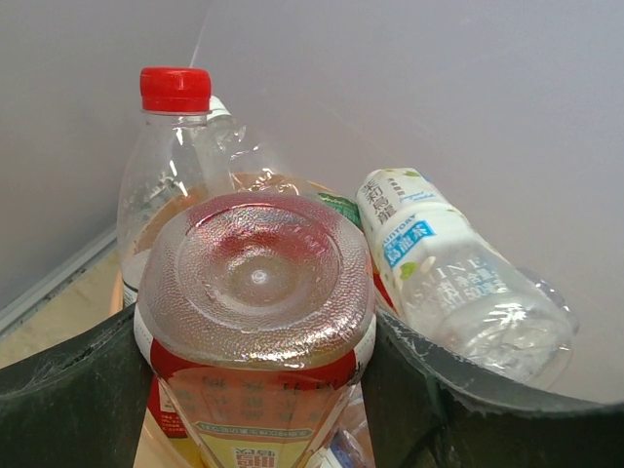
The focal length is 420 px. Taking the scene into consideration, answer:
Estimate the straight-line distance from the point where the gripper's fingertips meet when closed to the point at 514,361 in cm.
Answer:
12.9

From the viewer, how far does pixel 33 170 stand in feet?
1.153

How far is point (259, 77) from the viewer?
0.470 m

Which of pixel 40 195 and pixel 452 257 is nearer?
pixel 452 257

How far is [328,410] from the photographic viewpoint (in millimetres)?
108

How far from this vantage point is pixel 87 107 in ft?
1.206

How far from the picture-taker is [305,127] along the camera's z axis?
0.483 m

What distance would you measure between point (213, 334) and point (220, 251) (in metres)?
0.024

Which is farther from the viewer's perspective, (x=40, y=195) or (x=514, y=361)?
(x=40, y=195)

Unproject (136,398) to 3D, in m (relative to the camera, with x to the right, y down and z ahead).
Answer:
(-0.050, 0.047, 0.115)

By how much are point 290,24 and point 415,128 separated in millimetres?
165

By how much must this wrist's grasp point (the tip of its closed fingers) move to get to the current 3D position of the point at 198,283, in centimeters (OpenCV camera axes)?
(-0.9, -1.3, -4.4)

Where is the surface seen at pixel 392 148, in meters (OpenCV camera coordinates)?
(0.084, -0.091, 0.457)

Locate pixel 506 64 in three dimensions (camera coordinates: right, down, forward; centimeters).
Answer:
(16.6, -14.5, 37.4)

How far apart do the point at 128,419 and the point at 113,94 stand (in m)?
0.366

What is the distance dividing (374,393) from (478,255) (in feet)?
0.431

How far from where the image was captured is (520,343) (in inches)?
7.89

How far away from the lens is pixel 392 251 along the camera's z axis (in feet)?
0.789

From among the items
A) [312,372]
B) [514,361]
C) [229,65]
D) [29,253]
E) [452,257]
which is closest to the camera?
[312,372]

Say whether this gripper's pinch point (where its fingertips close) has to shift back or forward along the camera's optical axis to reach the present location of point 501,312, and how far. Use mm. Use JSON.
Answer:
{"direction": "forward", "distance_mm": 55}

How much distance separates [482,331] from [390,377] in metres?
0.112

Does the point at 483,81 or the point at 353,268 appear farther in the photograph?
the point at 483,81

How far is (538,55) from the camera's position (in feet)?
1.189

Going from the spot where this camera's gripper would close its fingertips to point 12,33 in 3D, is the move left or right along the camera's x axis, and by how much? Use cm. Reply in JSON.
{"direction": "left", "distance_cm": 17.4}

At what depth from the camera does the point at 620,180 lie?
0.392 metres

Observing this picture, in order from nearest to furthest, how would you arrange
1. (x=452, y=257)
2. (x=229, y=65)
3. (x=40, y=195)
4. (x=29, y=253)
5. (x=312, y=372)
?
(x=312, y=372) → (x=452, y=257) → (x=40, y=195) → (x=29, y=253) → (x=229, y=65)

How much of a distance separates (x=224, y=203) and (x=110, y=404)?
0.059m
